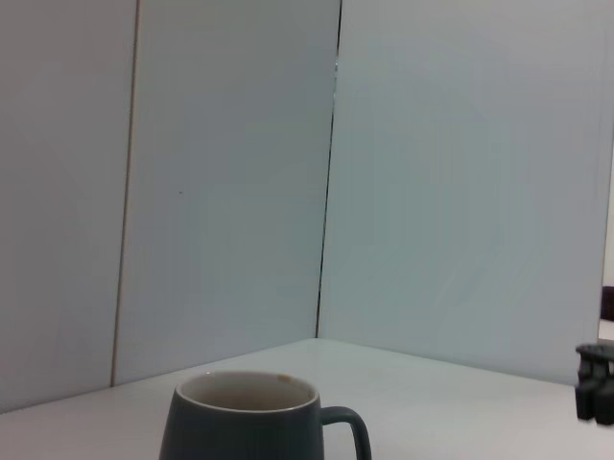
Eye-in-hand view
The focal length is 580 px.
Input: Is the surface at (601, 144) less than 33 centimeters away from where the picture was taken?
Output: no
Input: distance camera the surface at (419, 46)
Reply in plain English.
Output: 82.6 centimeters or so.
Input: Depth of the surface at (109, 187) from the viewer? Reply in plain English.
Output: 56.7 centimeters, roughly.
Input: Distance to the surface at (361, 86) exceeds distance to the surface at (107, 297) by how much? Reply in plain English.
Output: 29.7 centimeters, approximately.
Input: I want to know how far the surface at (484, 310) is from the camera. Reply in plain English.
Output: Approximately 77.8 centimeters.
Input: How far does the camera sit from the surface at (314, 50)? Reply in plain English.
Output: Looks like 83.7 centimeters.
Input: What's the distance between the surface at (601, 144) and the surface at (109, 187)? Reply in plain English.
Output: Looks like 56.3 centimeters.
Input: What's the distance between the surface at (361, 86) and the surface at (107, 297)? Reply in plain English.
Output: It comes to 49.6 centimeters.
